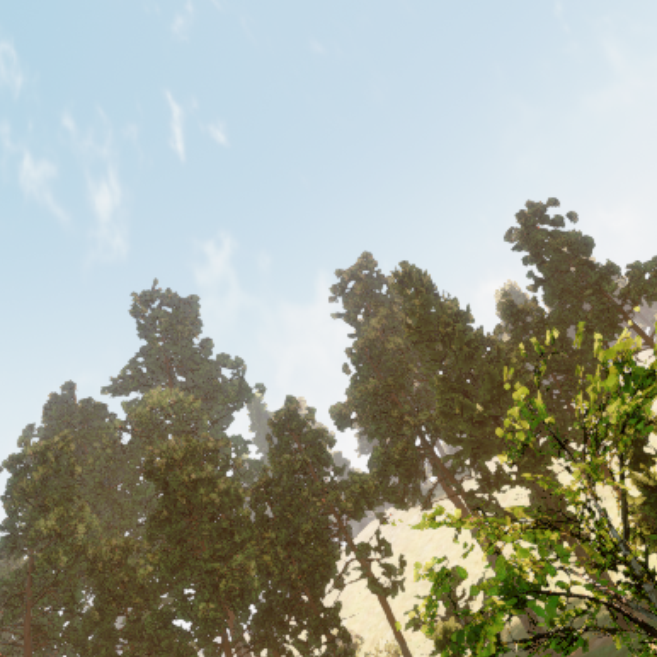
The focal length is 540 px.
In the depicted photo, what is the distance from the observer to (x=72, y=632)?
46.3m

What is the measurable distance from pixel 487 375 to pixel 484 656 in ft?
110

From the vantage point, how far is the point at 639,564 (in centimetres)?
1426

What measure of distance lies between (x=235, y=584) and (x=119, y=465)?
34330mm

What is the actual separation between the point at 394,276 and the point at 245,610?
1172 inches

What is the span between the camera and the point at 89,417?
73.9m

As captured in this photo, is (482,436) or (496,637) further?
(482,436)

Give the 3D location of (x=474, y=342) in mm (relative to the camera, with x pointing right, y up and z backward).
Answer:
(12528, -998, -45991)

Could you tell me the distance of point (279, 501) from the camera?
5070 centimetres

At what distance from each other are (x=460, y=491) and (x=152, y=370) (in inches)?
1735

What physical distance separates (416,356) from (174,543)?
29.8 meters

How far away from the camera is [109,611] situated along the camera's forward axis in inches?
1777

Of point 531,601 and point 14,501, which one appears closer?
point 531,601

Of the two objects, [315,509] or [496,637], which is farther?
[315,509]

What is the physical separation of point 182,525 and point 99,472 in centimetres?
2887

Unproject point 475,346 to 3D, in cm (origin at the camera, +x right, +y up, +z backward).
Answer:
(1265, -128, -4593)

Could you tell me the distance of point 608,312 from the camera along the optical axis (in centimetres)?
4149

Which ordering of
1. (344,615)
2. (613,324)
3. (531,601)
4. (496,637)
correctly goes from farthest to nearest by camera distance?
(344,615) → (613,324) → (531,601) → (496,637)

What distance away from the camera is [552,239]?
147ft

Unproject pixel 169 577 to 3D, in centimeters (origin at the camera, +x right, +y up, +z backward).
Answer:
(-1128, -1767, -4370)

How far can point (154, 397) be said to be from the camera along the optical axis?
6098 centimetres

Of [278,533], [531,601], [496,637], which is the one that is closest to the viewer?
[496,637]

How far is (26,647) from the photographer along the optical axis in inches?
1869
